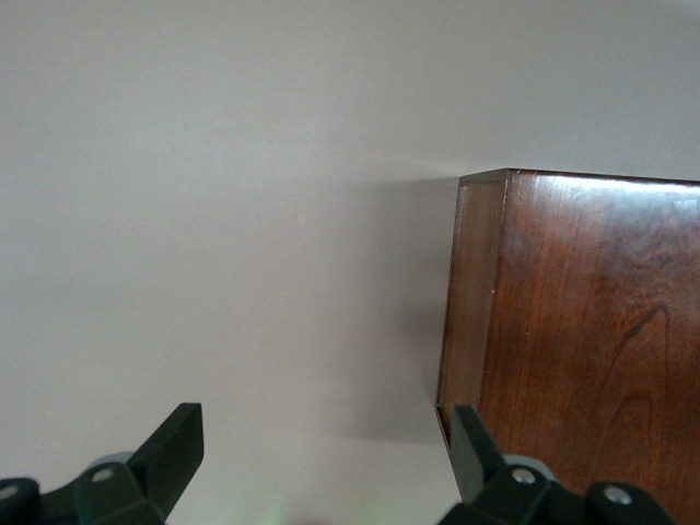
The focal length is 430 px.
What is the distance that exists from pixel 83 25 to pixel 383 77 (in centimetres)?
41.5

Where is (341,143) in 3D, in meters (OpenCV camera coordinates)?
(-0.016, -0.171, 0.586)

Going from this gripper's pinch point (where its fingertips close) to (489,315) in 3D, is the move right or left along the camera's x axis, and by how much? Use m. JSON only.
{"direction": "right", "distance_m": 0.139}

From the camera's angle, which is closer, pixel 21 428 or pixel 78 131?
pixel 78 131

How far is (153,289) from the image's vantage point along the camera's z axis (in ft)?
2.07

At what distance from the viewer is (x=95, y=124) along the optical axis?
0.59 m

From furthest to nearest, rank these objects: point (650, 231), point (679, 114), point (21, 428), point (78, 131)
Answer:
point (21, 428), point (78, 131), point (679, 114), point (650, 231)

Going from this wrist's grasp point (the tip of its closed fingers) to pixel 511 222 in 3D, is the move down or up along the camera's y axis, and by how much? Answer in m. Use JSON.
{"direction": "up", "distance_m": 0.103}

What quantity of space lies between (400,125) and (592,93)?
0.26m

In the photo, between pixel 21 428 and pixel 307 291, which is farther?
pixel 21 428

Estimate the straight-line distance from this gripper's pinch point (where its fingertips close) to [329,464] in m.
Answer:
0.56

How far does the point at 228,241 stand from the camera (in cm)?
61.5

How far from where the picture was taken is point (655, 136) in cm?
56.6

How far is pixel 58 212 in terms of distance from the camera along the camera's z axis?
0.62 metres

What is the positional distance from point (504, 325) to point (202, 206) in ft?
1.44

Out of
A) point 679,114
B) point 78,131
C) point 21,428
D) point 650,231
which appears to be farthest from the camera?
point 21,428

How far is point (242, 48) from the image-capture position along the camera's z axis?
1.871 feet

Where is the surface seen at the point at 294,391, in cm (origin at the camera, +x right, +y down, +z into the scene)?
(-9.0, 18.9, 64.8)

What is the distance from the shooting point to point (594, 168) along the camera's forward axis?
22.67 inches

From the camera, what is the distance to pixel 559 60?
0.56 m

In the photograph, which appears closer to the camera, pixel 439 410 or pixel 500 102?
pixel 500 102

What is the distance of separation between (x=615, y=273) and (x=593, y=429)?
0.511 feet

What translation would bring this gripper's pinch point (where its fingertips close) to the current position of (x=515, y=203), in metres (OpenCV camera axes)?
(0.157, -0.119, 0.217)

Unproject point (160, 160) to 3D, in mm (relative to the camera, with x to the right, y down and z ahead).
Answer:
(-275, -152, 600)

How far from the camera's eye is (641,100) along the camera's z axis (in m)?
0.56

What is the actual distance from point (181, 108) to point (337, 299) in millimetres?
346

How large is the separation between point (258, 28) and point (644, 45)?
508mm
